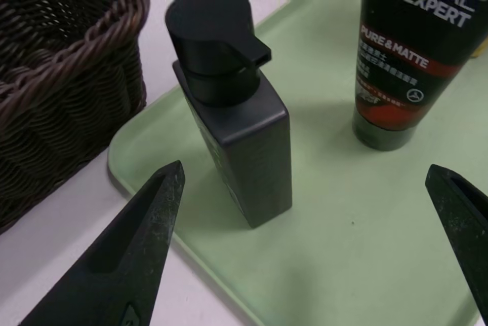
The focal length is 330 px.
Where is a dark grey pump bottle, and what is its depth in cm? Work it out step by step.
Location: (238, 108)
Endpoints: (196, 121), (273, 88)
Size in pixels = √((273 − 196)² + (121 − 88)²) = 84 px
Physical size ≈ 3.5 cm
Depth = focal length × physical size ÷ size in pixels = 330 × 3.5 ÷ 84 = 13.8 cm
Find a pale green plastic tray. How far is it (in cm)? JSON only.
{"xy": [339, 277], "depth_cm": 20.5}
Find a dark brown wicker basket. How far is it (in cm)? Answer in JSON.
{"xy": [51, 87], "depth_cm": 16.5}
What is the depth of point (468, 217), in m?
0.10
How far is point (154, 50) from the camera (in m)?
0.32
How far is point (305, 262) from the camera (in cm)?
21.0
